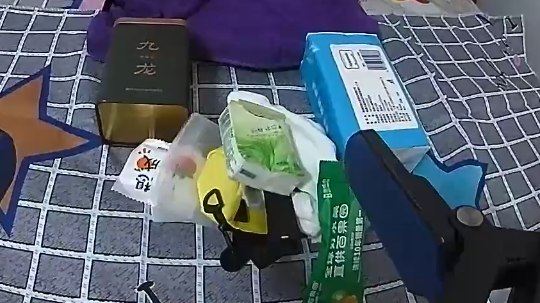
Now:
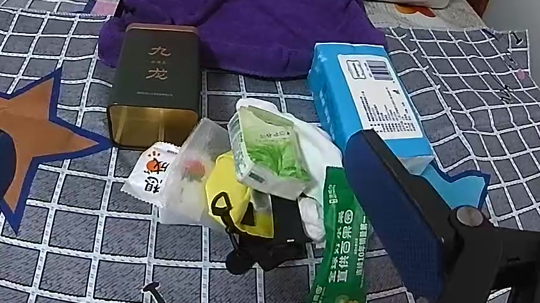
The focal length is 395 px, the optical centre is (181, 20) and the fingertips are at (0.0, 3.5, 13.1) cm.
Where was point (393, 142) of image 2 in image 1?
[388, 134]
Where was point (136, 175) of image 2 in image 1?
[126, 173]
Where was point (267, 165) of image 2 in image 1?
[258, 161]
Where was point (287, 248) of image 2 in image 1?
[282, 245]
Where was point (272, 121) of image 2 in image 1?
[264, 114]
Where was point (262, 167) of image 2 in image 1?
[253, 163]
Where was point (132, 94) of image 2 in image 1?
[121, 90]
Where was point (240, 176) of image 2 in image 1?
[231, 173]
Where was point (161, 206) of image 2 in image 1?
[152, 204]
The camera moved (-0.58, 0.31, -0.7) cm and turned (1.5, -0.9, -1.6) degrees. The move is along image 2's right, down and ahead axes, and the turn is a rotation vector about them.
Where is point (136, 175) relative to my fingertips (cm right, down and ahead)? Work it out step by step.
In image 1: (126, 173)
Lens distortion: small
Corrected for the turn = (126, 173) rotated by (-1.5, 0.9, 1.6) degrees = (127, 183)
Parallax in x = 127 - 136 = -9 px, too small to triangulate
Depth by eye ~ 29.9 cm
Right of the camera ~ -3.7 cm
Down from the camera ~ 12.5 cm
Offset = (right, down, depth) - fingertips = (-3.7, 12.5, 29.9) - (0.0, 3.5, 13.1) = (-3.7, 9.0, 16.8) cm
If I closed now, would that point be between the fingertips? no
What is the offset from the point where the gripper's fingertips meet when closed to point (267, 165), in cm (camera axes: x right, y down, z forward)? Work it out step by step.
In image 1: (258, 161)
Lens distortion: too large to triangulate
Depth by eye ~ 25.4 cm
Right of the camera ~ 5.9 cm
Down from the camera ~ 9.9 cm
Offset = (right, down, depth) - fingertips = (5.9, 9.9, 25.4) - (0.0, 3.5, 13.1) = (5.9, 6.4, 12.3) cm
If I closed now, would that point be between the fingertips? no
